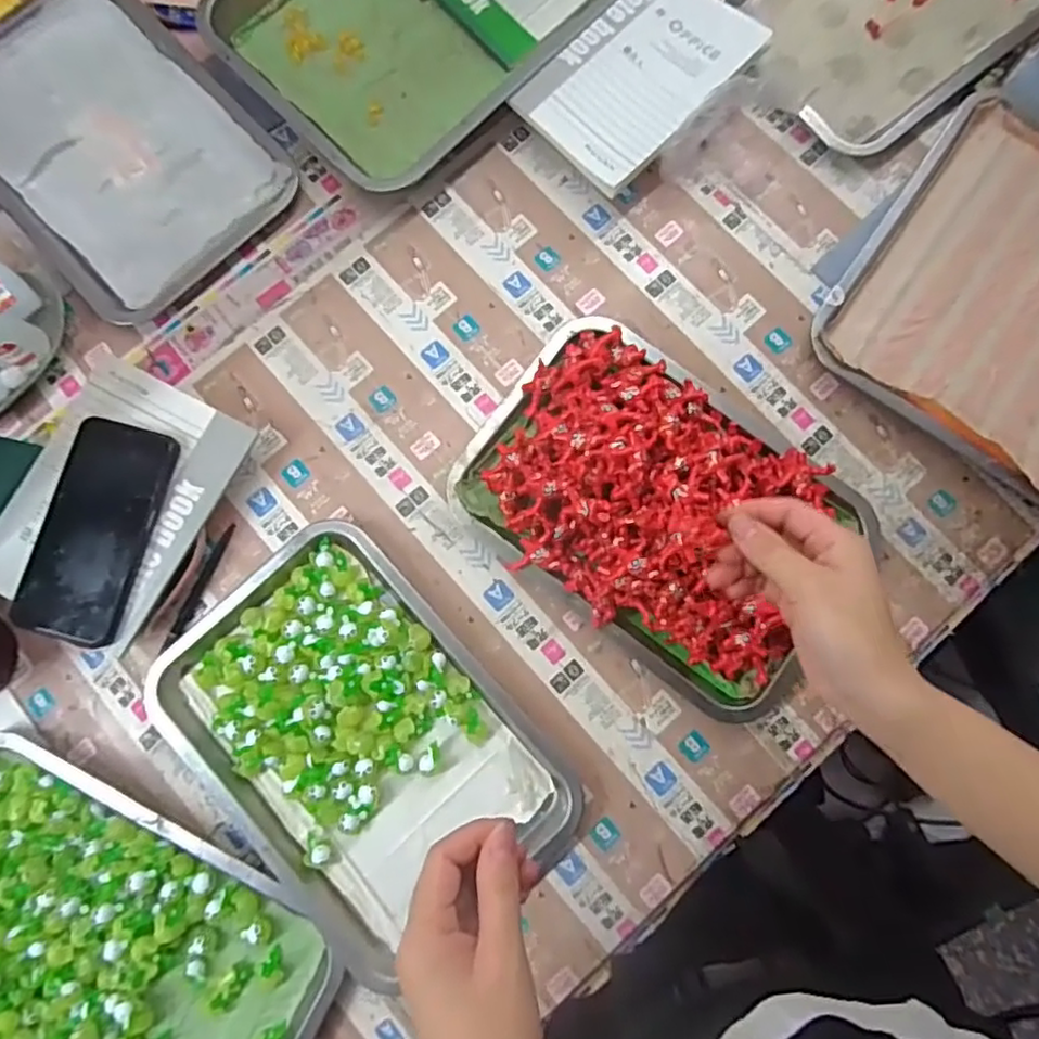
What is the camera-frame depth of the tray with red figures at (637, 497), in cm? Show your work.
Opposite edges: (470, 442), (793, 685)
True span across the line of sight ≈ 31.5 cm
Span in pixels = √((793 - 470)² + (685 - 442)²) = 404 px
Focal length ≈ 690 px
Distance from the camera = focal length · true span / span in pixels = 690 · 31.5 / 404 = 53.8 cm
